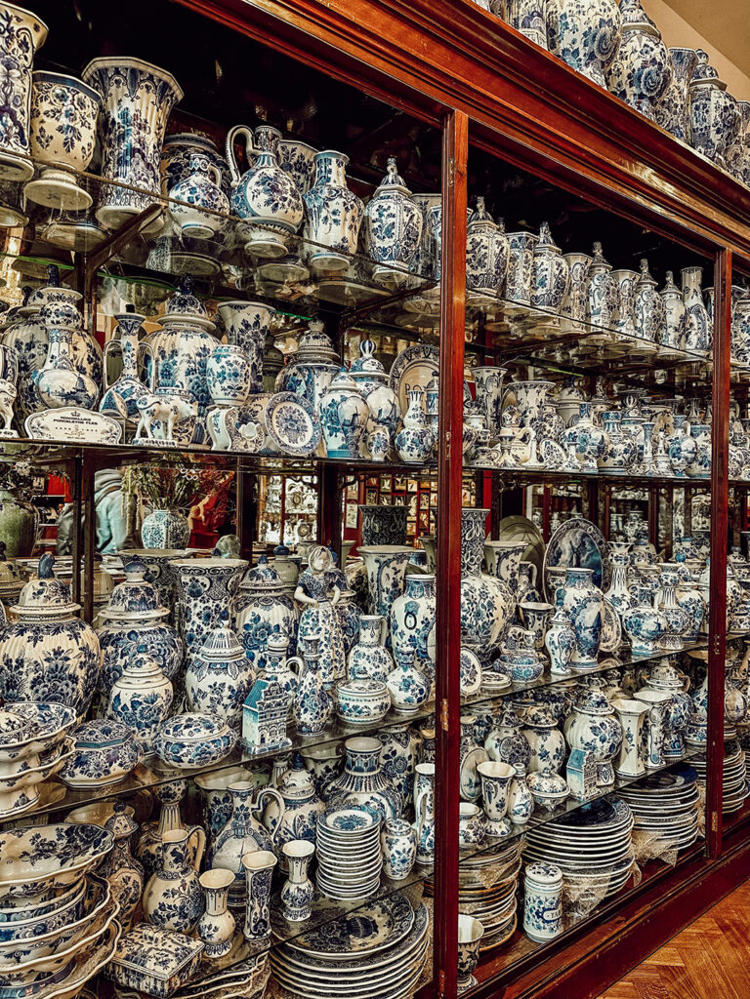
Operator: What is the real-world size of the lidded urn at (x=392, y=227) at its longest? No need to be exact.
Robot: 33 centimeters
Operator: How long is the girl figurine at (x=322, y=614), as best you can tell? No need to be exact.
Robot: 34 centimeters
Operator: longest dimension the blue and white porcelain vase at (x=131, y=134)
No need to be exact.
Robot: 36 centimeters
Operator: Check whether the width of the lidded urn at (x=392, y=227) is under 40 centimeters. Write 1 for yes and 0 for no.
Robot: 1
Operator: What is the distance between the camera and the round decorative plate at (x=356, y=928)? No need to be exact.
Robot: 217 centimeters
